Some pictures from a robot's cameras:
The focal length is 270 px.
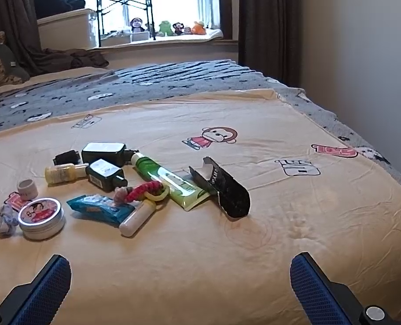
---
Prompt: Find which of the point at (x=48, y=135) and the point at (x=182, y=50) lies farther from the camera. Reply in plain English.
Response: Ranking the point at (x=48, y=135) and the point at (x=182, y=50) by depth, the farther comes out as the point at (x=182, y=50).

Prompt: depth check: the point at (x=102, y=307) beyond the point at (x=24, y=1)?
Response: Nope.

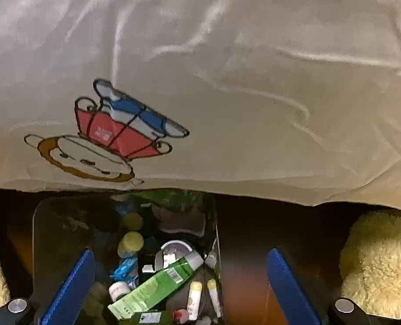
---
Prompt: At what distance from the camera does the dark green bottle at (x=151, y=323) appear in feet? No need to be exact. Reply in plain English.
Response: Looking through the camera, the dark green bottle at (x=151, y=323) is about 1 ft away.

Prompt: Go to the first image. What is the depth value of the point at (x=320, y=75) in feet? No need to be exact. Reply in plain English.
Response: The camera sees the point at (x=320, y=75) at a depth of 6 ft.

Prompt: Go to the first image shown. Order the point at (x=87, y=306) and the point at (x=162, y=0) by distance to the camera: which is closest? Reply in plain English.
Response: Looking at the point at (x=87, y=306) and the point at (x=162, y=0), the camera sits closer to the point at (x=87, y=306).

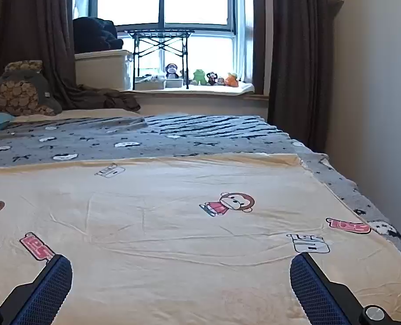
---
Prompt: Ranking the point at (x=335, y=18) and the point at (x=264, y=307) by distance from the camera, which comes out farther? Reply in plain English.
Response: Of the point at (x=335, y=18) and the point at (x=264, y=307), the one farther from the camera is the point at (x=335, y=18).

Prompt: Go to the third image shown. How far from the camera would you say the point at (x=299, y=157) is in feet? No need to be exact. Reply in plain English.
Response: The distance between the lens and the point at (x=299, y=157) is 3 ft.

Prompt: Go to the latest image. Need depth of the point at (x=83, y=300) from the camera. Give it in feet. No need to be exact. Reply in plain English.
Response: In camera coordinates, the point at (x=83, y=300) has a depth of 1 ft.

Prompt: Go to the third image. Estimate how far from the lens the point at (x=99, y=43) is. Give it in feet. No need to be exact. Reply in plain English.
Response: The point at (x=99, y=43) has a depth from the camera of 6 ft.

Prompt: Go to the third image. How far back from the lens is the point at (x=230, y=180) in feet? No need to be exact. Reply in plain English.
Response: The distance from the camera to the point at (x=230, y=180) is 2 ft.

